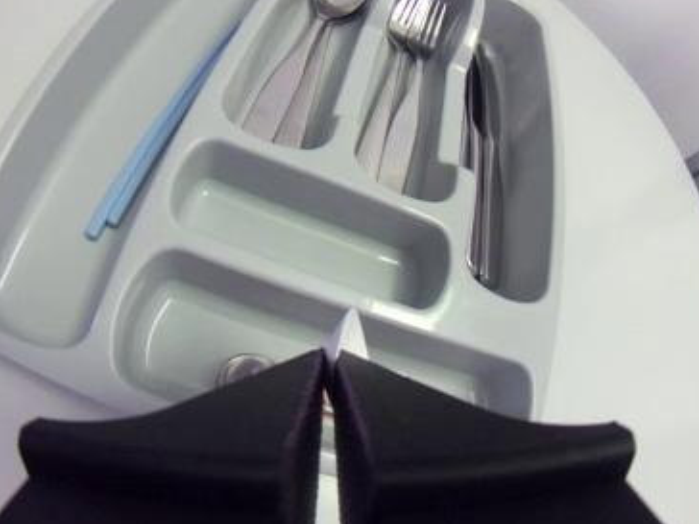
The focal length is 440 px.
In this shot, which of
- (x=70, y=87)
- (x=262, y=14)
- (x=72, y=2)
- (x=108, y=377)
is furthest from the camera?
(x=72, y=2)

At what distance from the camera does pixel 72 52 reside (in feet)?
0.531

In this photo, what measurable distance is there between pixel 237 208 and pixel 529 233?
162mm

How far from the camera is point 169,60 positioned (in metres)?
0.230

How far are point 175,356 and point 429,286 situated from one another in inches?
4.67

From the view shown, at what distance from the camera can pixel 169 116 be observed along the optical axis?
213 mm

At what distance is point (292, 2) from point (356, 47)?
0.207 feet

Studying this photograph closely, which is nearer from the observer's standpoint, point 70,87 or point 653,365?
point 70,87

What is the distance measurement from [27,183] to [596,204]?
0.393 meters

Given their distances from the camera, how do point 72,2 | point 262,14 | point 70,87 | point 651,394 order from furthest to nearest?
point 651,394 > point 72,2 > point 262,14 > point 70,87

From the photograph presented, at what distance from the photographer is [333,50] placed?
0.893 ft

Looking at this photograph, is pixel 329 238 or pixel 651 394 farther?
pixel 651 394

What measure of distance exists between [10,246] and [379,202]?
0.582ft

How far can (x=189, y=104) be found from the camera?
22.1cm

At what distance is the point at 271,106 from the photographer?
0.782 ft

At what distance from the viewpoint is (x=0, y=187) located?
0.146m

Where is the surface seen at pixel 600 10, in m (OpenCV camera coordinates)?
(0.386, -0.376, 0.502)

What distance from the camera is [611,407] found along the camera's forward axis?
0.257 meters

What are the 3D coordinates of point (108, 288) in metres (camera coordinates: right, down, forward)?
(-0.090, 0.011, 0.146)

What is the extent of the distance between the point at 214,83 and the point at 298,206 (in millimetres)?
70

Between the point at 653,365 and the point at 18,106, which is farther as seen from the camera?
the point at 653,365

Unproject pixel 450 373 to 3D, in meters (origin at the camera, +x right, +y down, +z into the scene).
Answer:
(0.051, 0.057, 0.214)

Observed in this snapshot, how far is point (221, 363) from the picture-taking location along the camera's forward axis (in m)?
0.184
